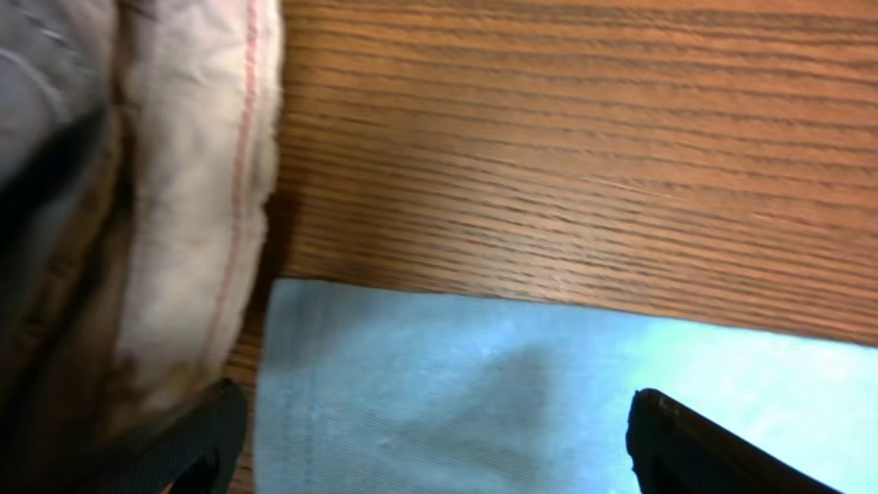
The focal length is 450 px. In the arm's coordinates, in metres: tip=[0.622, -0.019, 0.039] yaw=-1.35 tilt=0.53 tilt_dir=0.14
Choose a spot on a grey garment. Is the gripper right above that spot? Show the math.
Grey garment: at (436, 393)
Where the gripper would land: (430, 369)
Error right in the picture ≈ 0.001 m
Error up in the picture ≈ -0.007 m
Picture right, in the arm's axes = (cos(yaw), sin(yaw)) = (cos(-1.35), sin(-1.35)) = (0.219, -0.976)
Picture up, in the arm's axes = (-sin(yaw), cos(yaw)) = (0.976, 0.219)
Move = error right * picture right + error up * picture up = 0.001 * (0.219, -0.976) + (-0.007) * (0.976, 0.219) = (-0.007, -0.003) m
Goal = tip + move = (0.622, -0.019) + (-0.007, -0.003) = (0.615, -0.022) m
Length of the move = sqrt((-0.007)^2 + (-0.003)^2) = 0.008 m
Lined up (within 0.02 m)? 0.008 < 0.02, so yes
